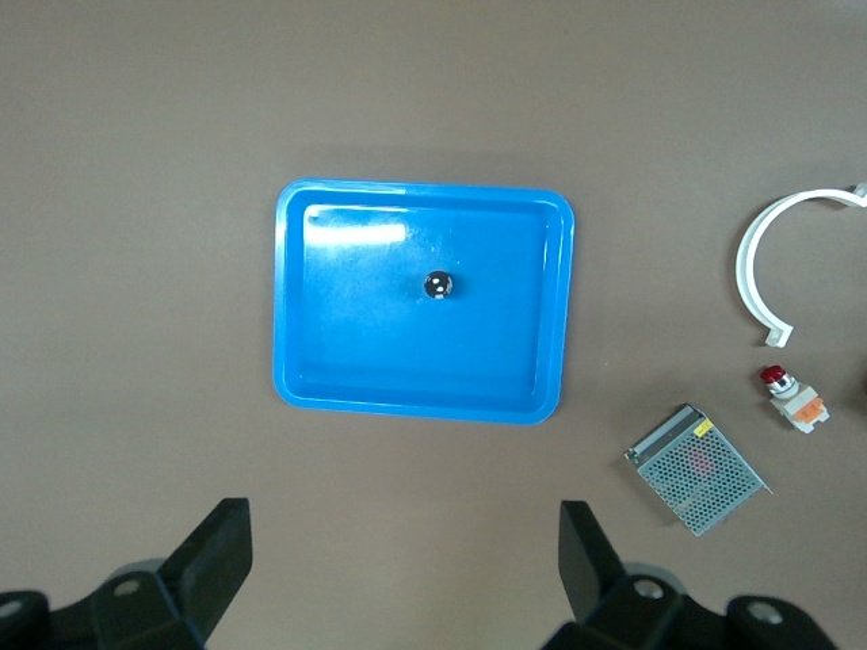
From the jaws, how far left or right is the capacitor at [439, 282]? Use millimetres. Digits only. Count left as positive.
-11
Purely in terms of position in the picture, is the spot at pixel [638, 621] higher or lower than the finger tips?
lower
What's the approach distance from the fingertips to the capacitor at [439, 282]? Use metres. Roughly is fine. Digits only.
0.42
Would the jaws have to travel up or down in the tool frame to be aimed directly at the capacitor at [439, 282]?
up
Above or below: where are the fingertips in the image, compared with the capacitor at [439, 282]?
below
